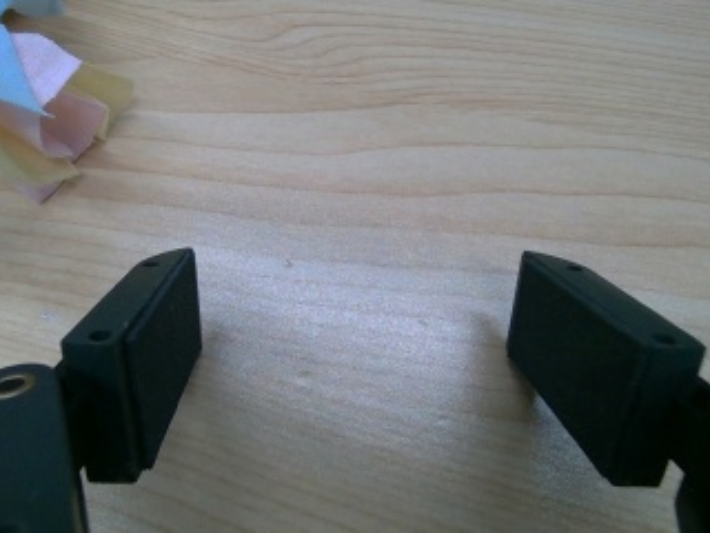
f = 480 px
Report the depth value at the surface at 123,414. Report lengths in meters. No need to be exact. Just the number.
0.06
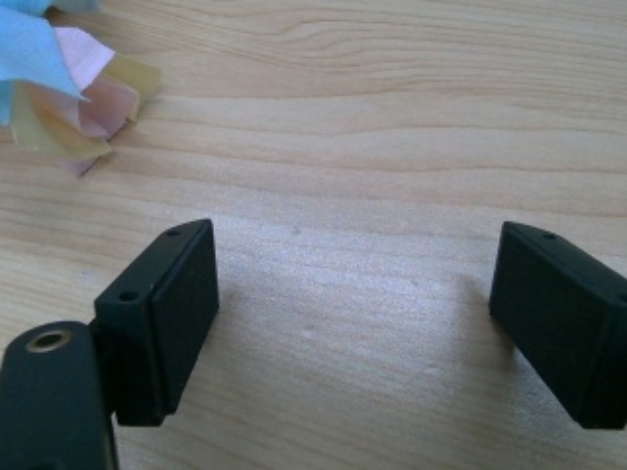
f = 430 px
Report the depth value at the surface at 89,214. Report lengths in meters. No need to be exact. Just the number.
0.12
